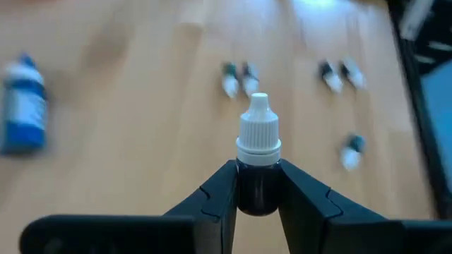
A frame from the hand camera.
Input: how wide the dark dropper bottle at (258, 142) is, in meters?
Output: 0.017 meters, roughly.
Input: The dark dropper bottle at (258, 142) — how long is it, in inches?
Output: Looks like 1.9 inches.
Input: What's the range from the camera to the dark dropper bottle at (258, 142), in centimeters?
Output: Somewhere near 8.9 centimeters.
